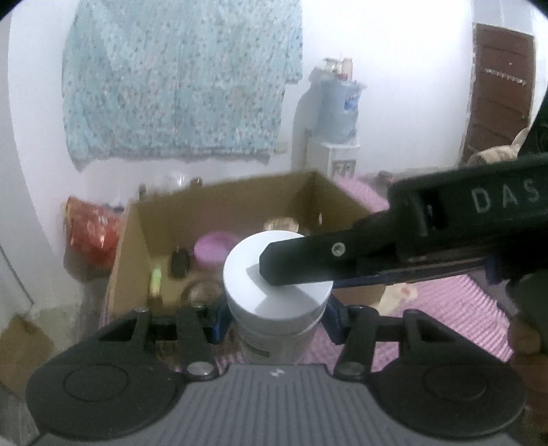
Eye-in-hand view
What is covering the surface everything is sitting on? It's covered by a checked cloth.
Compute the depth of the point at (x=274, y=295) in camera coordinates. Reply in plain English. The depth of the point at (x=274, y=295) is 10.3 cm.
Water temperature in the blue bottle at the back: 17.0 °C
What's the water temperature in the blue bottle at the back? The water is at 17.0 °C.
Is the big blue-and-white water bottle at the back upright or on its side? Upright
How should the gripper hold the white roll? Gently, so it doesn't get crushed
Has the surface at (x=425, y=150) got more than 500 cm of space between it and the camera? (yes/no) No.
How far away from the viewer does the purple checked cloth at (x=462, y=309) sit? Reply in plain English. The camera sees the purple checked cloth at (x=462, y=309) at a depth of 25.6 cm.
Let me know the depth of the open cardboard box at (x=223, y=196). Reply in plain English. The range from the camera to the open cardboard box at (x=223, y=196) is 38.7 cm.
